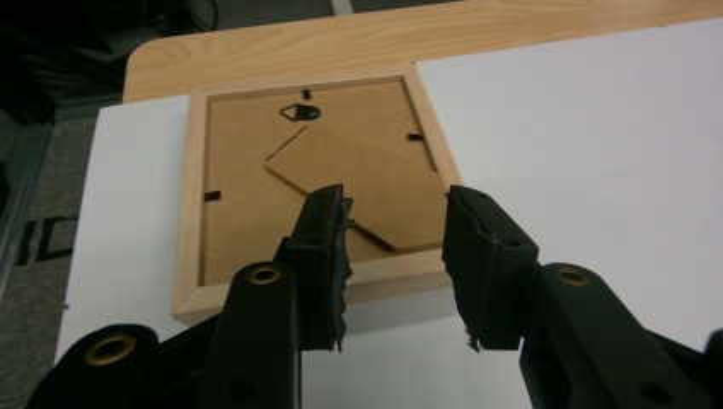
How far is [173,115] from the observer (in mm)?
223

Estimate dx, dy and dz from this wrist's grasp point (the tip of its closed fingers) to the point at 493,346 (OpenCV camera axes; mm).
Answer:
(20, 24, -32)

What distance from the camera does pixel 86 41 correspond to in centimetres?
102.4

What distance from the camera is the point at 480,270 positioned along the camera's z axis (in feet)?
0.27

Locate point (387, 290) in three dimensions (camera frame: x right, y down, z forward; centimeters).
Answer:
(1.1, 3.5, 15.4)

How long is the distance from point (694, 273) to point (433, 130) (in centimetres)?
14.2

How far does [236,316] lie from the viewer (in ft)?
0.20

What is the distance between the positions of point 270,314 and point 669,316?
0.19m

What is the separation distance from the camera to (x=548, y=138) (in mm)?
219

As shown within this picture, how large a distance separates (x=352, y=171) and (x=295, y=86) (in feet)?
0.21

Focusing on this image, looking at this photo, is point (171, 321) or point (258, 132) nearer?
point (171, 321)

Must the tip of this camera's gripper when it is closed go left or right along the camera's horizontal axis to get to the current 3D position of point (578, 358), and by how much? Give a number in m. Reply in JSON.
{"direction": "right", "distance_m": 0.023}

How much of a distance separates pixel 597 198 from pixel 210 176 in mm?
197

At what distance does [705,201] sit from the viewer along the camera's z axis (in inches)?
7.74

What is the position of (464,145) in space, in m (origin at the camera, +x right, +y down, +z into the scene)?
(0.060, -0.034, 0.214)

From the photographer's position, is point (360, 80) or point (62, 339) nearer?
point (62, 339)

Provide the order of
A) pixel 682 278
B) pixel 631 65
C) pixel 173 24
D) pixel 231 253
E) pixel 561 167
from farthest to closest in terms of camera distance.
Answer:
pixel 173 24
pixel 631 65
pixel 561 167
pixel 682 278
pixel 231 253

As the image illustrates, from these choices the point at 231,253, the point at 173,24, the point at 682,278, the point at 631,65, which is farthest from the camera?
the point at 173,24

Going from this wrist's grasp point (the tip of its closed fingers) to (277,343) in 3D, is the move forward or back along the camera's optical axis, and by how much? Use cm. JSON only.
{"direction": "back", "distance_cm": 5.8}

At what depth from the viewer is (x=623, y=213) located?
19.2 centimetres

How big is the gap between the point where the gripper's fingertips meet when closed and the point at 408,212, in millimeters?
42

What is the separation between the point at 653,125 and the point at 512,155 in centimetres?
9.7

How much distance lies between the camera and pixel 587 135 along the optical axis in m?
0.22

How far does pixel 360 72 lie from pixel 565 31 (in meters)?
0.22

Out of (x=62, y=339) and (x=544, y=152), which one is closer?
(x=62, y=339)

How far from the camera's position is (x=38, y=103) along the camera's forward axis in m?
1.05

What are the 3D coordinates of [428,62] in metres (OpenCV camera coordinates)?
(0.046, -0.098, 0.253)
